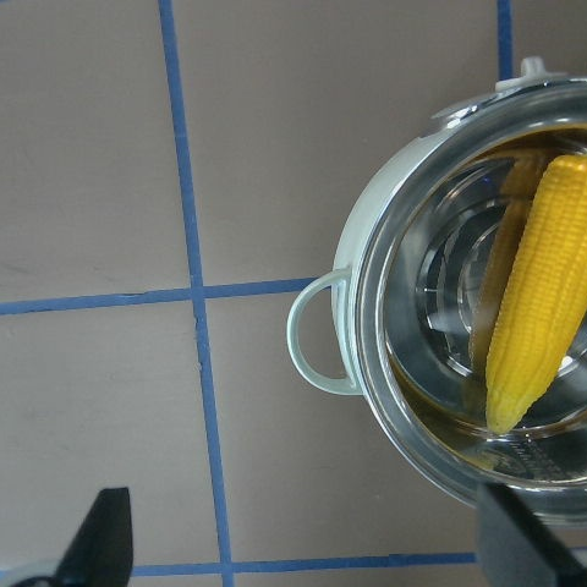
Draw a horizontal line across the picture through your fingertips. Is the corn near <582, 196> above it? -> yes
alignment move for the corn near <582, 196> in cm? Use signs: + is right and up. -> (18, 10)
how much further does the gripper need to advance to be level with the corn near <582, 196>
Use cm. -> 17
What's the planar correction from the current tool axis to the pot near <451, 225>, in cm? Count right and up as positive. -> (12, 8)
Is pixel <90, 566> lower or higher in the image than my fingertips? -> lower
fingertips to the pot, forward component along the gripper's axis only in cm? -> 23
